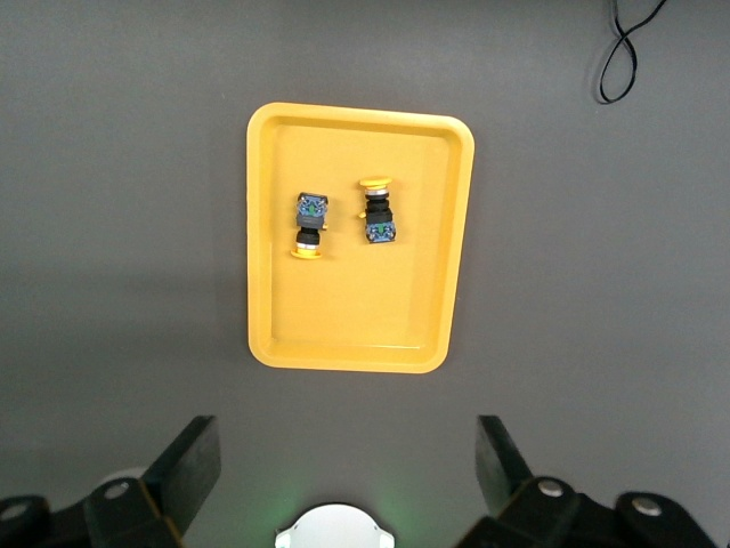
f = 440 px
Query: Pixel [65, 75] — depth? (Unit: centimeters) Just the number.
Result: 50.8
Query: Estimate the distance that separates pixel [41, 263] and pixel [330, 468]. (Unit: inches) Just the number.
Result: 19.5
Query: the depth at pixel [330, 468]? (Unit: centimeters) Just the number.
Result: 67.7
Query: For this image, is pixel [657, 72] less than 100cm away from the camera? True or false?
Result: True.
